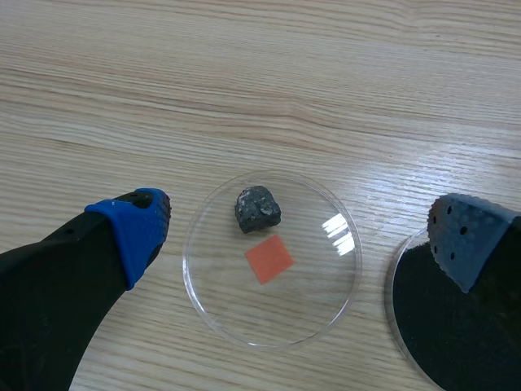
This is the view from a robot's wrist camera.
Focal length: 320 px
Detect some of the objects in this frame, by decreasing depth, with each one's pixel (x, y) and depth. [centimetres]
- orange paper square: [269, 258], 17.9 cm
- clear petri dish: [420, 238], 17.8 cm
- dark gray rock: [256, 208], 17.3 cm
- clear petri dish: [299, 304], 17.0 cm

